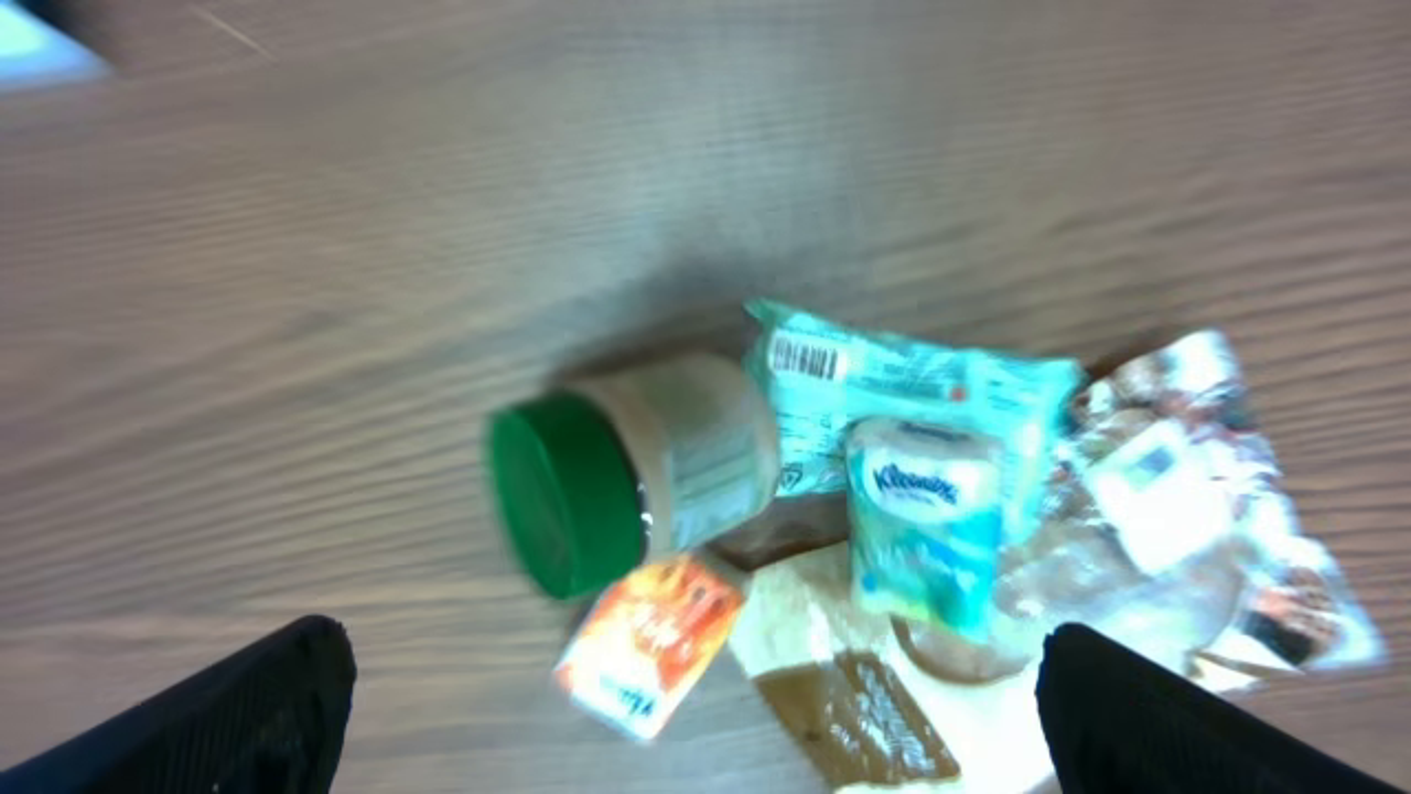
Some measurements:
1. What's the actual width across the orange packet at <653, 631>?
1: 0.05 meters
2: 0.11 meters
1
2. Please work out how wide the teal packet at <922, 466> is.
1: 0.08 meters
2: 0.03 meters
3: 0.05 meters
3
